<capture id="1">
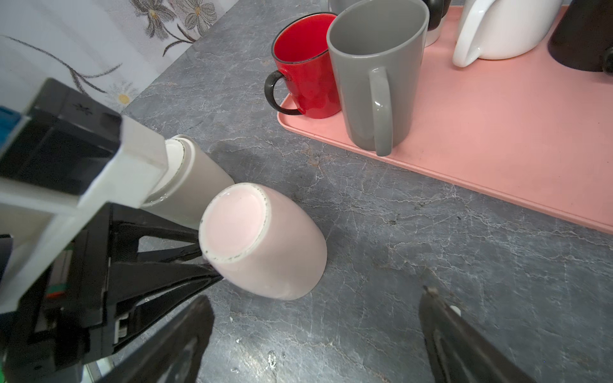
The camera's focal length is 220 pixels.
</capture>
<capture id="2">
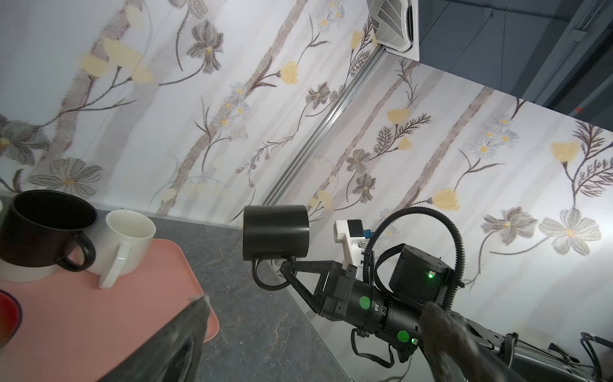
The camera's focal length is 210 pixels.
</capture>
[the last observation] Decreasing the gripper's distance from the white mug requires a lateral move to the left.
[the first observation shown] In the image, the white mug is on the right.
